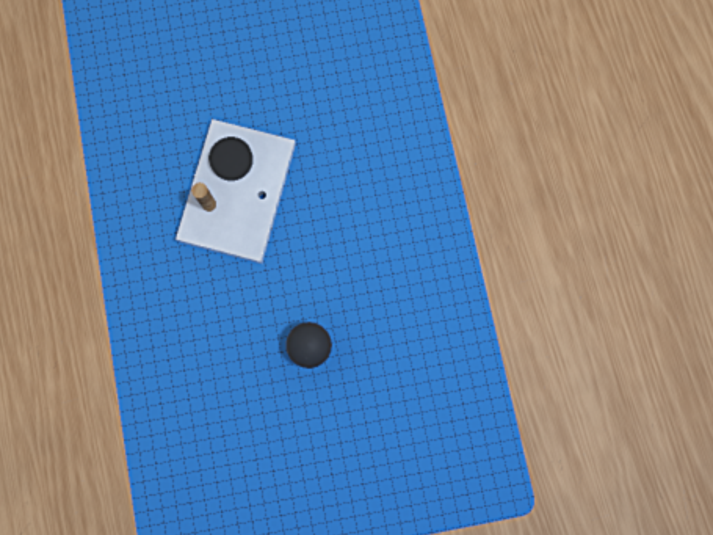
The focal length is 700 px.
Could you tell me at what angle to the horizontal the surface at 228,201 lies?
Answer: 0°
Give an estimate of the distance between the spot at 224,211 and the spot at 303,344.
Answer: 152 millimetres
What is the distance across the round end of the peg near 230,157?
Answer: 43 millimetres
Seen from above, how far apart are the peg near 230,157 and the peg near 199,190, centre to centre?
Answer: 49 millimetres
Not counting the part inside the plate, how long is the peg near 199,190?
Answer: 55 millimetres
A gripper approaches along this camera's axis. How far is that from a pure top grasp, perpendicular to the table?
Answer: 9°
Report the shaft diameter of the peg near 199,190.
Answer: 14 millimetres
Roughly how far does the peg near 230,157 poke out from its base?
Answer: 8 millimetres
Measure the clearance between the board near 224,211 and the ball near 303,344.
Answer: 71 millimetres
